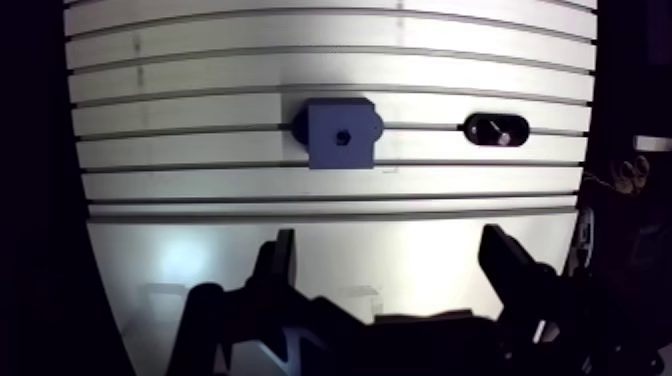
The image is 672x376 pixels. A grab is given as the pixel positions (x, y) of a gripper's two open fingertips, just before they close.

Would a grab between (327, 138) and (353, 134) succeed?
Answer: No

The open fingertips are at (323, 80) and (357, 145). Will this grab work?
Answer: No

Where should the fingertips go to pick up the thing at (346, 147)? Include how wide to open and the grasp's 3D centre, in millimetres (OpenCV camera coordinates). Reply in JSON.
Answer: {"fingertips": [[302, 131], [377, 132]], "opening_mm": 90, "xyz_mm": [22, -71, 454]}

